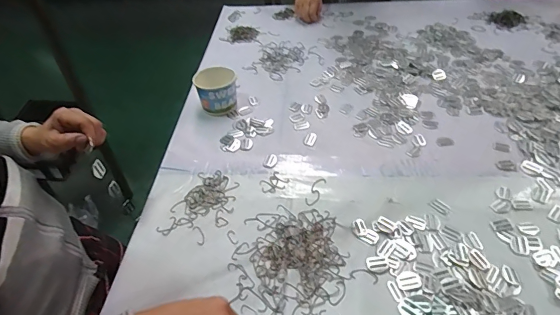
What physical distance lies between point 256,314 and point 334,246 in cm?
16.1

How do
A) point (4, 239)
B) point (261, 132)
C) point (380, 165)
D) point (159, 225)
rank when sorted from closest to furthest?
1. point (4, 239)
2. point (159, 225)
3. point (380, 165)
4. point (261, 132)

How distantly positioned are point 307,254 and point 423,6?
1.041 metres

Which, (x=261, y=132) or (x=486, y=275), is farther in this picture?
(x=261, y=132)

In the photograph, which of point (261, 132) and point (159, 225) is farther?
point (261, 132)

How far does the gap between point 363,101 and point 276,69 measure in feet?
0.869

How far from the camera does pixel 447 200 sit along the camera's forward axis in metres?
0.674

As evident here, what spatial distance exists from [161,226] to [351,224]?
322 mm

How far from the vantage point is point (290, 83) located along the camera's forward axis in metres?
0.988

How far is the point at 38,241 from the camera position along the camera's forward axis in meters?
0.580

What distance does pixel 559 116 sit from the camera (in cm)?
81.8

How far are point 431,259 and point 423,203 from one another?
112 mm

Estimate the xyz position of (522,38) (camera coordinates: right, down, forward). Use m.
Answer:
(0.671, -0.328, 1.080)

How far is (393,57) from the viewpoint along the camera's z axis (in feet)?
3.380

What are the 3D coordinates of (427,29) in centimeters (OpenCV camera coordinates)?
(43.6, -38.0, 115.7)

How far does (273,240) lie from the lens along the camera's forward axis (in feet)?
2.080

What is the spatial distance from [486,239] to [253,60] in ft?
2.401

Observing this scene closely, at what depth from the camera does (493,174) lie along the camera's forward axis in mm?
712

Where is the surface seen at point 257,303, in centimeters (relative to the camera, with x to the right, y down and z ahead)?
(-3.2, 20.8, 55.7)

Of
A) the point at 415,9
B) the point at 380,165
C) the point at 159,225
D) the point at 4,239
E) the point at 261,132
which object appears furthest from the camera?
the point at 415,9

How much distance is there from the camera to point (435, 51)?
105.5 centimetres

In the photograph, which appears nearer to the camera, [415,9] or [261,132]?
[261,132]

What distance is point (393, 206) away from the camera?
672 millimetres
